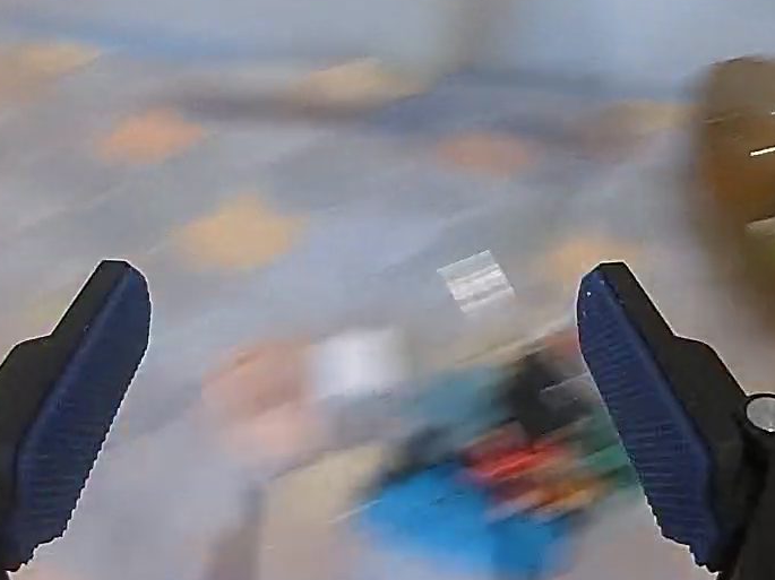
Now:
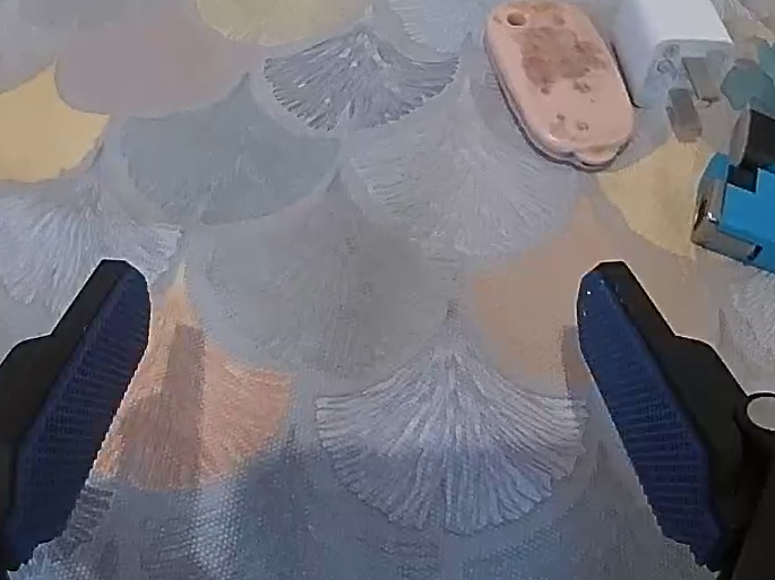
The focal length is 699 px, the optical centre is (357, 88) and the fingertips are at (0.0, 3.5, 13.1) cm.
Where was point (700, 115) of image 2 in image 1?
[378, 429]
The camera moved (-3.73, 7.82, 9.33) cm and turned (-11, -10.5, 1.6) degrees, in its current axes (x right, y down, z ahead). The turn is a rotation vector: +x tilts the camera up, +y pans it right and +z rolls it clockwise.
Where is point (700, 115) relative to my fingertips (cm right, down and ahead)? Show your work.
In image 1: (378, 429)
Lens distortion: too large to triangulate
Estimated depth ≈ 18.9 cm
Right of the camera ≈ 10.2 cm
Down from the camera ≈ 0.8 cm
From the fingertips = (right, down, depth) - fingertips = (10.2, 0.8, 18.9) - (0.0, 3.5, 13.1) = (10.2, -2.7, 5.8) cm
Between the fingers? no
